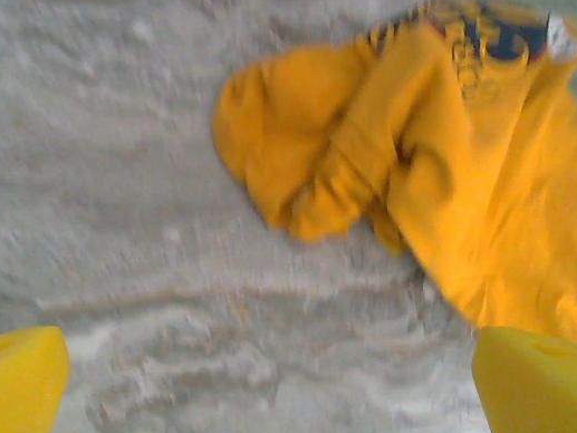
the orange cloth at 440,125 camera range: 248 mm
the orange cloth at 440,125 L/R: Right
